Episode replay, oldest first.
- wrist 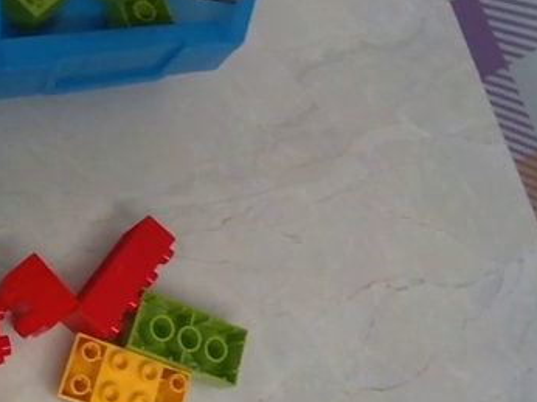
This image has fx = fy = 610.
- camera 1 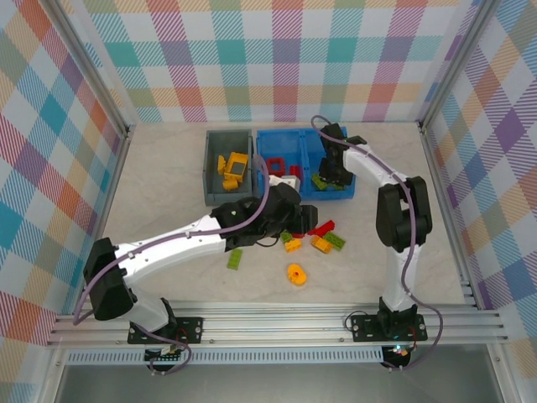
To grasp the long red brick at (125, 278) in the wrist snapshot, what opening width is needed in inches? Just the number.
1.0
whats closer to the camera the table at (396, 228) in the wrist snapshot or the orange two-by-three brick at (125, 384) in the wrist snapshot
orange two-by-three brick
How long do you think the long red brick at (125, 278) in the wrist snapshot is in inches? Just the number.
2.6
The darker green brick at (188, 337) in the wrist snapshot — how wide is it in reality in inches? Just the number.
1.3
